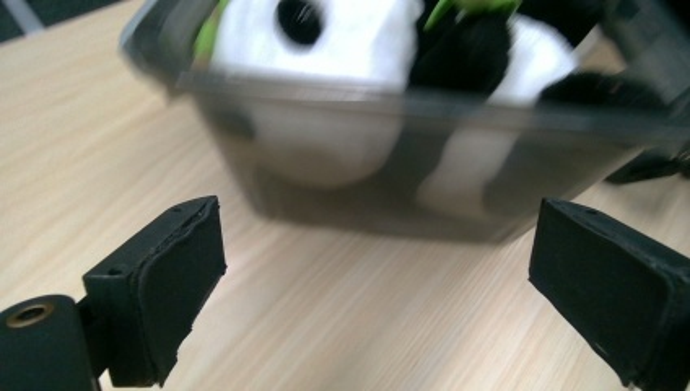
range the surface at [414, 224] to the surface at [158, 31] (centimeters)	16.8
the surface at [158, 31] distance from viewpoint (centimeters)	15.5
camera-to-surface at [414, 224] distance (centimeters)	22.0
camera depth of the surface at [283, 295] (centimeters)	21.5
